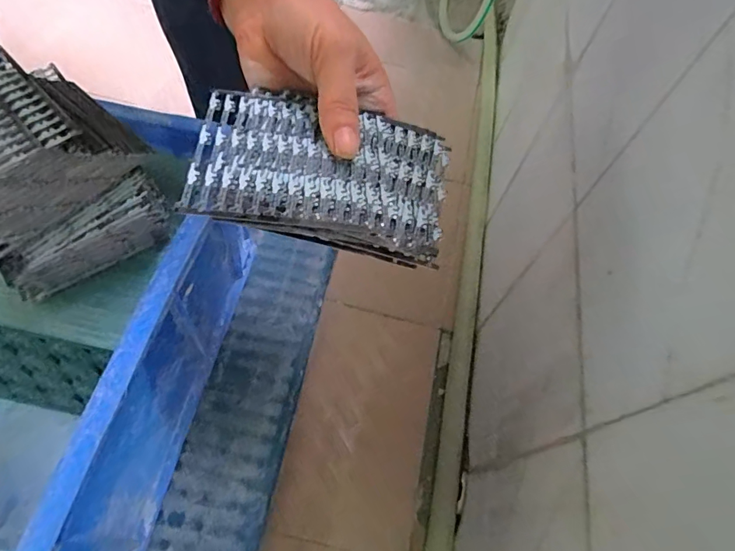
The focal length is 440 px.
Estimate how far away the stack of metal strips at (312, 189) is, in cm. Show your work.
Endpoints: (196, 143), (443, 203)
Physical size ≈ 13.0 cm
Size in the image = √((443 − 196)² + (203 − 143)²) = 254 px
Distance = focal length × physical size ÷ size in the image = 440 × 13.0 ÷ 254 = 22.5 cm
